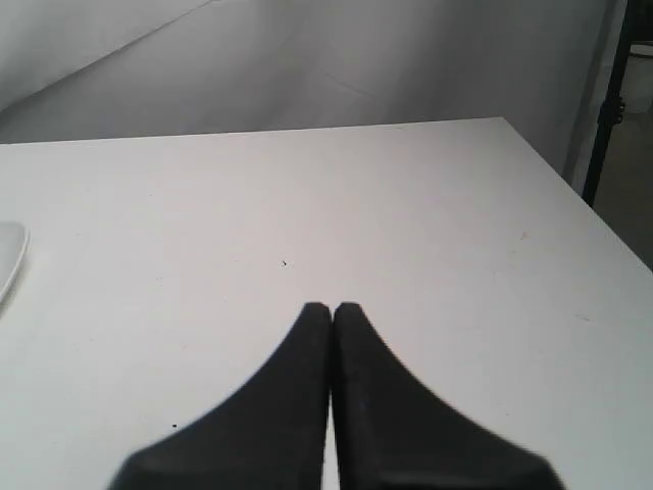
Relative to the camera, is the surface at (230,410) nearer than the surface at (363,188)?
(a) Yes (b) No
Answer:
a
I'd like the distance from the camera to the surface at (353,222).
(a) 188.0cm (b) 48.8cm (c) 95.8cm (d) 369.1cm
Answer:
b
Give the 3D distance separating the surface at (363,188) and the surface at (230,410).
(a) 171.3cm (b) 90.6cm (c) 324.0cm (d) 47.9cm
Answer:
d
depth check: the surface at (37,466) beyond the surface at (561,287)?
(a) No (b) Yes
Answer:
a
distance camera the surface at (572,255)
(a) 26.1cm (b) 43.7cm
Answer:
b
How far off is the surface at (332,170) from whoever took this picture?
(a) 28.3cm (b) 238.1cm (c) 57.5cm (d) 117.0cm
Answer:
c
